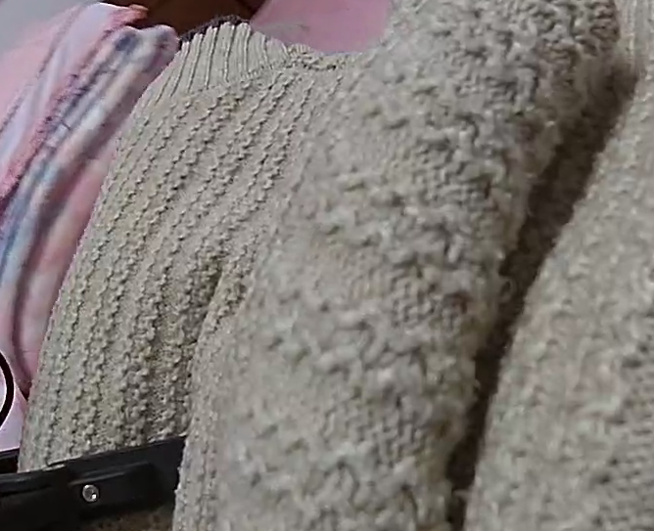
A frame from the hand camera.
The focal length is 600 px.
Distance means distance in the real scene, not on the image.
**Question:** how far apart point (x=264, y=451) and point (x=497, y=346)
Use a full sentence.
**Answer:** The direct distance between point (x=264, y=451) and point (x=497, y=346) works out to 1.3 inches.

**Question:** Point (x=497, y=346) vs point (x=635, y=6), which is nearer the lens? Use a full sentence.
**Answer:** Looking at point (x=497, y=346) and point (x=635, y=6), the camera sits closer to point (x=497, y=346).

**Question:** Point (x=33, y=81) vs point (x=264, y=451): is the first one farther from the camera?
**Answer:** yep

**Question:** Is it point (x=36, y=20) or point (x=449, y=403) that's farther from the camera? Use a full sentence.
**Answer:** Between point (x=36, y=20) and point (x=449, y=403), the greater distance from the camera belongs to point (x=36, y=20).

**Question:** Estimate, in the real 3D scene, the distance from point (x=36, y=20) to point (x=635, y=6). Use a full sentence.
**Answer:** A string stretched from point (x=36, y=20) to point (x=635, y=6) would measure 71.2 inches.

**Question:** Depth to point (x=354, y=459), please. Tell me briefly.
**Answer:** The camera is separated from point (x=354, y=459) by 2.6 inches.

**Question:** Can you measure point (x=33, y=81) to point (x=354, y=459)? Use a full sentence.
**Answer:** Point (x=354, y=459) lies at a distance from point (x=33, y=81) of about 40.8 inches.

